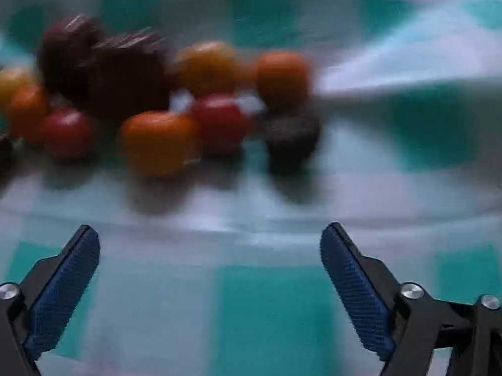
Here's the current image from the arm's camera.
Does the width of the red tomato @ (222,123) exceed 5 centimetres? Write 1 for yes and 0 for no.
0
